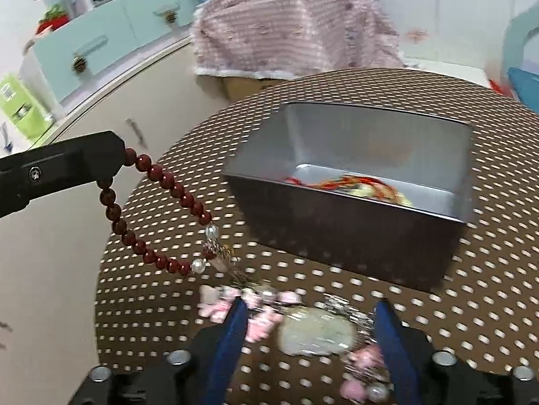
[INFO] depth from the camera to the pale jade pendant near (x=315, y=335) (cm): 15.4
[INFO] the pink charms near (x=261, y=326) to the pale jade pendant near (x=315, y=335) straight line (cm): 3.6
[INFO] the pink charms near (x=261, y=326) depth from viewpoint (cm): 16.7
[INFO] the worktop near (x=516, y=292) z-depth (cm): 15.3
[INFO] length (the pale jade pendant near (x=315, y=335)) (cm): 4.6
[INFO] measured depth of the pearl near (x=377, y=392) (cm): 12.8
